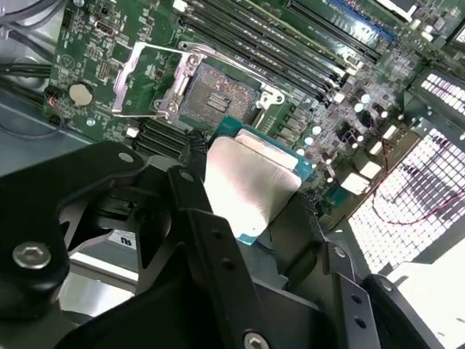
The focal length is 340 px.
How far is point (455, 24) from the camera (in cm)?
25.8
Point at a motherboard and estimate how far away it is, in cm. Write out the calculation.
Location: (312, 71)
Edges: (46, 103), (402, 103)
Apparent size = 402 - 46 = 356 px
Actual size: about 31.7 cm
Depth = focal length * actual size / apparent size = 340 * 31.7 / 356 = 30.3 cm
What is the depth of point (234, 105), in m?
0.31
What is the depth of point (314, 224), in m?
0.13
